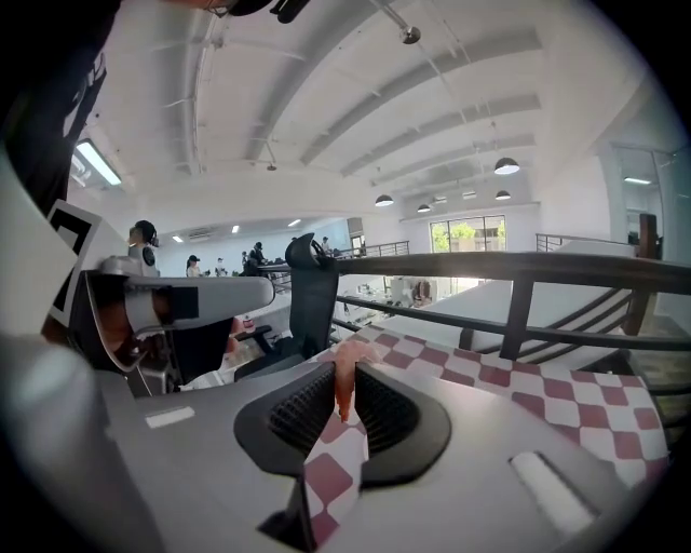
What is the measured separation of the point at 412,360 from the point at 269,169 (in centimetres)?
346.2

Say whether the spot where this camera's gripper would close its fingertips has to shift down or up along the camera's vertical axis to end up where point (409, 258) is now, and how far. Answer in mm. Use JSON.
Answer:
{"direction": "up", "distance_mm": 129}

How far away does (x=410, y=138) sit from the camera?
9.437 ft

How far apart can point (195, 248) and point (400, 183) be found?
7.009 m

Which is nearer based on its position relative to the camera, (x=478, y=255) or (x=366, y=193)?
(x=478, y=255)

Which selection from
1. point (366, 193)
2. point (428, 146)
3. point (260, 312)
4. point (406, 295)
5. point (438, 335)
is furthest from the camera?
point (406, 295)

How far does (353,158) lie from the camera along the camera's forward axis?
3.843 meters

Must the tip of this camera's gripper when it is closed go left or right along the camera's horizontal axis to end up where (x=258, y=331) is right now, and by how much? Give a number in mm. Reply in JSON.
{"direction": "left", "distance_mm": 513}

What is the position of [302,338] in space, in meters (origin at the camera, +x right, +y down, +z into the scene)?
(-0.203, 0.283, 0.755)

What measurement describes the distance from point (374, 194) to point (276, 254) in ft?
12.859

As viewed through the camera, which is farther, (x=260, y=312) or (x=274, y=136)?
(x=274, y=136)

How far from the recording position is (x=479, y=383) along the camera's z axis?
0.275 m

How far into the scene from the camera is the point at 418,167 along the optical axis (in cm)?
393.9

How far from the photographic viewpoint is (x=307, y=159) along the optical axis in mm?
3532

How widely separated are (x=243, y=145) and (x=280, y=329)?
363.2 centimetres

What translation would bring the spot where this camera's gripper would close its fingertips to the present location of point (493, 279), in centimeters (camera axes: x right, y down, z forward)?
(42.3, -5.6, 25.5)

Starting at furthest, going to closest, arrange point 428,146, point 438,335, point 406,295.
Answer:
point 406,295
point 428,146
point 438,335

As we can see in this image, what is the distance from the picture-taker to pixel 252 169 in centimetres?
304.0

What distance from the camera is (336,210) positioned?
457.1cm

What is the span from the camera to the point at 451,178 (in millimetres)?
4078

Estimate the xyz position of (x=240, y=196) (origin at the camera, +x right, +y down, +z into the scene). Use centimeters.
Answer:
(-241.3, -194.9, 315.0)

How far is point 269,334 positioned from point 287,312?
0.626 feet

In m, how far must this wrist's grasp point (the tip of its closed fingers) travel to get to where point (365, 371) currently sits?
0.024

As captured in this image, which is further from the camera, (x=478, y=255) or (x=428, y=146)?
(x=428, y=146)

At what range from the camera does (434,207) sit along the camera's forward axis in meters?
5.237

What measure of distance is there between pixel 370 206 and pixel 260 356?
214.52 inches

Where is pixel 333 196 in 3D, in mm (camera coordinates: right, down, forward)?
(-339, -2461, 4443)
